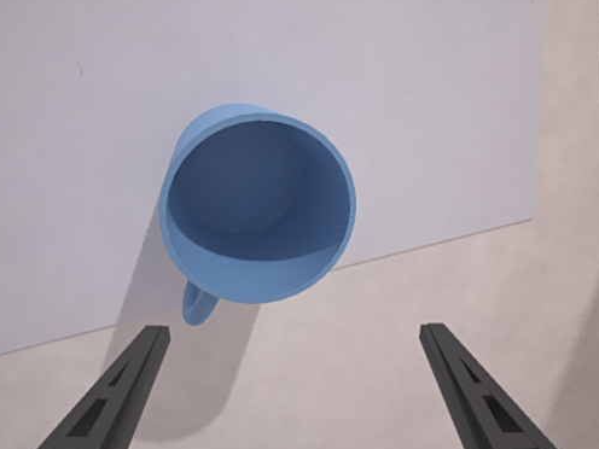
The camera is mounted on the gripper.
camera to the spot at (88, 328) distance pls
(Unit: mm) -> roughly 283 millimeters
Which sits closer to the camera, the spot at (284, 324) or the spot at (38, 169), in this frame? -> the spot at (38, 169)
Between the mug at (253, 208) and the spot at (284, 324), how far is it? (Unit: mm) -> roughly 99 millimeters
